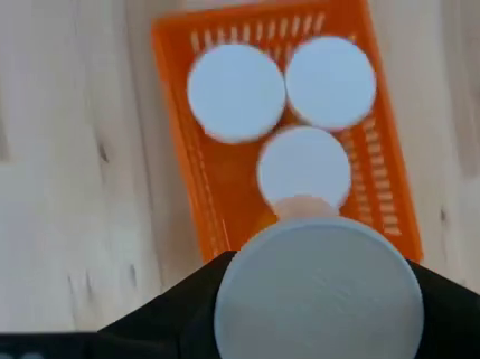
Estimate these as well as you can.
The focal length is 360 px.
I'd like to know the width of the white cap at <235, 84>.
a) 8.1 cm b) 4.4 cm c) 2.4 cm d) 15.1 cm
b
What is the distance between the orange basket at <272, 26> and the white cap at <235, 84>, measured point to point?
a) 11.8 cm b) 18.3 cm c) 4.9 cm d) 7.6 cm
c
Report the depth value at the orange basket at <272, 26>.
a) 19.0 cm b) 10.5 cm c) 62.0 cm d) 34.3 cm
a
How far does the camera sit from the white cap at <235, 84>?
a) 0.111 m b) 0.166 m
b
